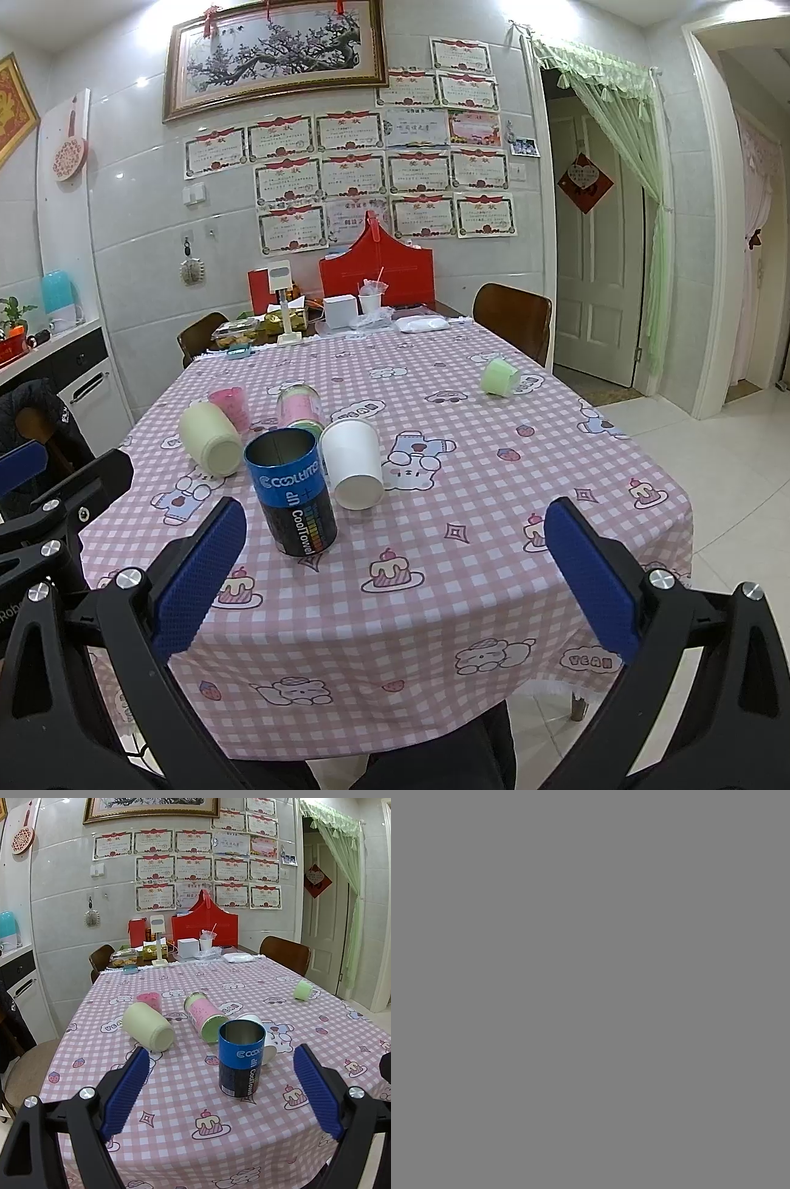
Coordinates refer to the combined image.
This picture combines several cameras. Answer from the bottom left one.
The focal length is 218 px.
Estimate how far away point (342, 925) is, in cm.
212.5
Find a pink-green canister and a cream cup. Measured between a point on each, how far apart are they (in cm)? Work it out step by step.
Pink-green canister: at (206, 1015), depth: about 43.9 cm
Cream cup: at (148, 1025), depth: about 39.9 cm
Difference across the image: about 11.2 cm
Depth difference = 43.9 - 39.9 = 4.0 cm
Distance = sqrt(difference across the image^2 + depth difference^2) = sqrt(11.2^2 + 4.0^2) = 11.9 cm
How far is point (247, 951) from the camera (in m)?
1.256
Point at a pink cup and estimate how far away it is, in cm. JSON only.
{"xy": [149, 1001], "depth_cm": 49.7}
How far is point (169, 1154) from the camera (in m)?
0.217
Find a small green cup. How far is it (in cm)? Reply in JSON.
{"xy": [302, 989], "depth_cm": 61.9}
